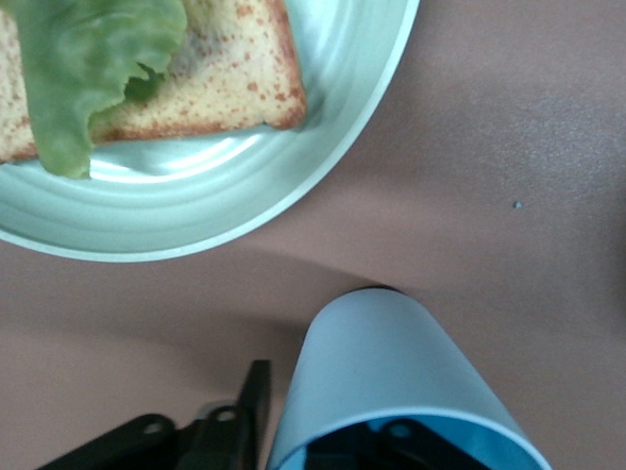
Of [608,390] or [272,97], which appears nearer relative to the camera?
[272,97]

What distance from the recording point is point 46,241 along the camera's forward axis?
0.142m

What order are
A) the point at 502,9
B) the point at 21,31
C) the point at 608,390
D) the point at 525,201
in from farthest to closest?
the point at 608,390
the point at 525,201
the point at 502,9
the point at 21,31

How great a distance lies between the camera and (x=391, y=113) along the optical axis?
0.491 ft

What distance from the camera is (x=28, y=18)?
0.343ft

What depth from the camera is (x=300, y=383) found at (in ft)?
0.392

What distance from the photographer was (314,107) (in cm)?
13.9

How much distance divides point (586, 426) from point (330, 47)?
8.04 inches

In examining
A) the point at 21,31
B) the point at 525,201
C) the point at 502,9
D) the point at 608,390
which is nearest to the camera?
the point at 21,31

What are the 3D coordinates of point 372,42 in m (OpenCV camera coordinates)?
(0.018, -0.058, 0.125)

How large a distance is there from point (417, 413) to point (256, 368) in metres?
0.078

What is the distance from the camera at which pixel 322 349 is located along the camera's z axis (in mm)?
130

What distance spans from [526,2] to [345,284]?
0.118m

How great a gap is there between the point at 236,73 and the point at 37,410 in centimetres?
19.1

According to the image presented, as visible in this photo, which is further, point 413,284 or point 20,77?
point 413,284

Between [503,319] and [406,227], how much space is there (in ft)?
0.198

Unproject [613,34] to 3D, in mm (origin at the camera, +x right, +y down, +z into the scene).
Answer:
(101, -67, 139)

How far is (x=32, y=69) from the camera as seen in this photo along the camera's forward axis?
0.366 feet

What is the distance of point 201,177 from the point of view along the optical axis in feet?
0.502

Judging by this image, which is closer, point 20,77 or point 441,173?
point 20,77

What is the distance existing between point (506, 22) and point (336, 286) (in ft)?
0.371

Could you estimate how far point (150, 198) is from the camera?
0.154 meters

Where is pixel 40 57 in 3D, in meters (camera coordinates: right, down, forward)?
(-0.072, -0.047, 0.110)
